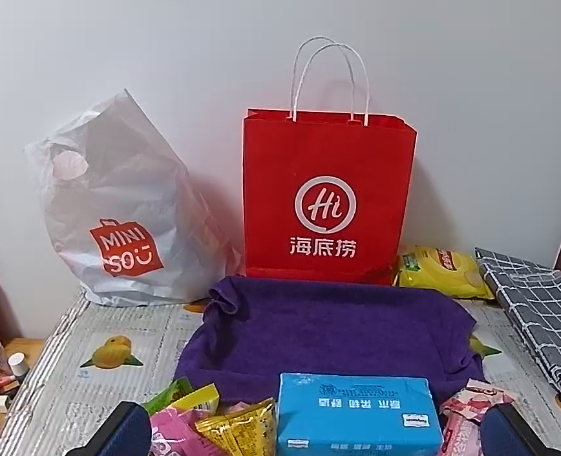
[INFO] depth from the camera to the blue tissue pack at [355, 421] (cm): 31.9
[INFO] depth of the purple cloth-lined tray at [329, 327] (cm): 53.2
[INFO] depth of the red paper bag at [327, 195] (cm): 53.8
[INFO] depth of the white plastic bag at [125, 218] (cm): 49.0
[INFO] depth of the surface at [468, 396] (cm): 33.5
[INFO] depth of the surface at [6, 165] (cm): 62.0
